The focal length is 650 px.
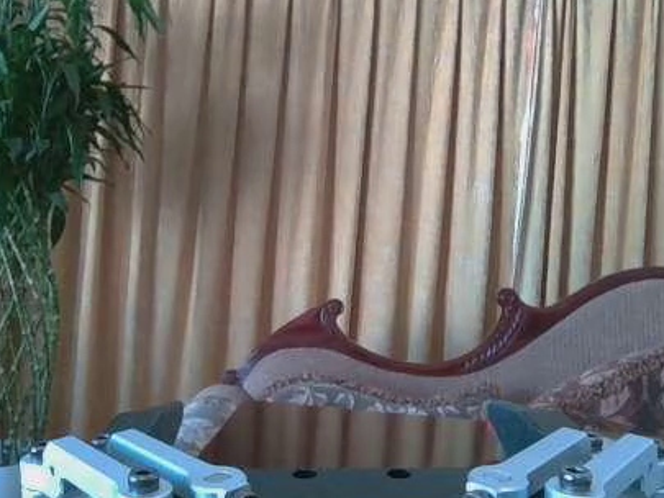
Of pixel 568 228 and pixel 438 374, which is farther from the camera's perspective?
pixel 568 228

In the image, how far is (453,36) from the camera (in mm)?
2666

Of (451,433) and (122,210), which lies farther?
(122,210)

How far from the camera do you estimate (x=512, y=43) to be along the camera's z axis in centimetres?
265.5

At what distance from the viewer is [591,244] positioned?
8.755ft

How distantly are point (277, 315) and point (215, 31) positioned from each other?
120.6cm

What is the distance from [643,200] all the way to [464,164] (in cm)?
73.8

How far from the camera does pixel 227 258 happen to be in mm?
2676

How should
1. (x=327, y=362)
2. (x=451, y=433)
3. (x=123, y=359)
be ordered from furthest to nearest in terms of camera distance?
1. (x=123, y=359)
2. (x=327, y=362)
3. (x=451, y=433)

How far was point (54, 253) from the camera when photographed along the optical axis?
8.558 feet

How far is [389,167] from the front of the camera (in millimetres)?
2647

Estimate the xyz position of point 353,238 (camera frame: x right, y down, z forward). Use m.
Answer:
(0.085, -0.042, 2.648)

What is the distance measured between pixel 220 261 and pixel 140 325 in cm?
42.4

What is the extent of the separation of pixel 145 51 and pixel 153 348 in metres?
1.24

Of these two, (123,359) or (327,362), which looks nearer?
(327,362)

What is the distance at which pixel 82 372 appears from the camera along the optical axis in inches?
102.51

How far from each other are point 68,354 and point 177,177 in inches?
34.01

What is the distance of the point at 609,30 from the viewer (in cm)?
268.4

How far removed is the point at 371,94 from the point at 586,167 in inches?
36.27

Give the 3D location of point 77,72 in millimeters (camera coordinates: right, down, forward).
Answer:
(-724, -502, 1814)

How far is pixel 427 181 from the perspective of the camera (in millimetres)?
2639

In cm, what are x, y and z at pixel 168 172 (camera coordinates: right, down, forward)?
(-68.4, -31.7, 267.3)

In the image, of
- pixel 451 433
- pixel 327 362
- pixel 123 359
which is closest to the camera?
pixel 451 433
